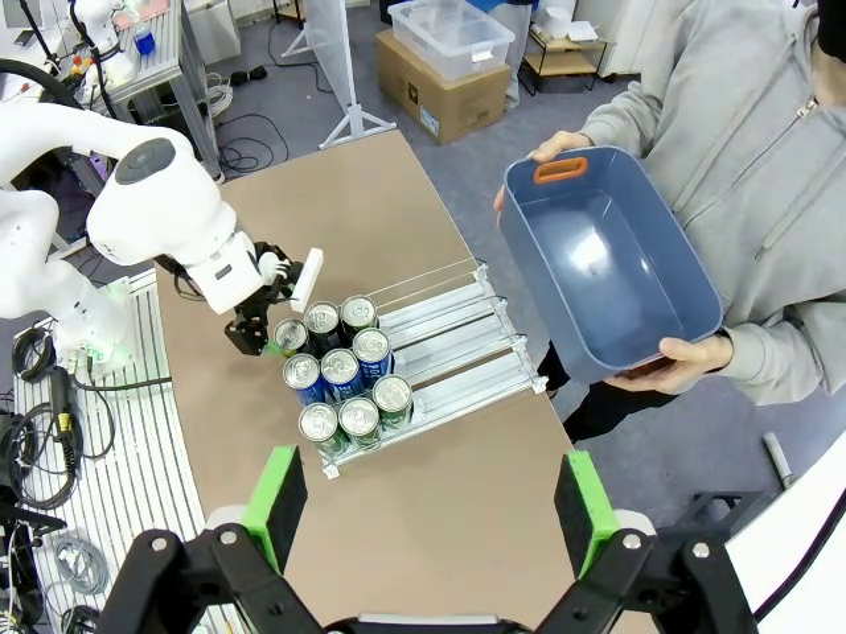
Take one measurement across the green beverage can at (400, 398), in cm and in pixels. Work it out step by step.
True size ~ 4.7 cm
Endpoints: (378, 406), (412, 395)
Size in pixels = sqrt((412 - 378)**2 + (406 - 395)**2) = 36 px
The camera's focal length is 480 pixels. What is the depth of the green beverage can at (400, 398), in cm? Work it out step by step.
Depth = focal length * true size / size in pixels = 480 * 4.7 / 36 = 62.7 cm
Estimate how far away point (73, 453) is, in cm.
80.6
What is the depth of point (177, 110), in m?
1.994
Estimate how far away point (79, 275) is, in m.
0.783
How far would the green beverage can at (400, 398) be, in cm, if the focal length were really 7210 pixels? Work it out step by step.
Depth = focal length * true size / size in pixels = 7210 * 4.7 / 36 = 941.3 cm
